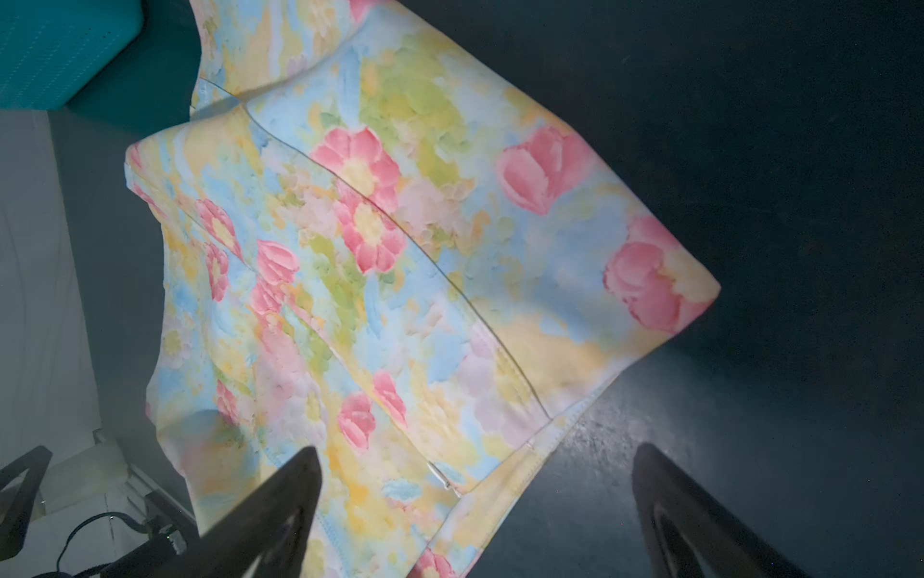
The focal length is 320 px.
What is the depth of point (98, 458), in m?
0.463
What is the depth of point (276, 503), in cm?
7.4
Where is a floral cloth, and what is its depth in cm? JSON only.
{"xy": [421, 275], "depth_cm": 14.7}
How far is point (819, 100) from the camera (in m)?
0.103
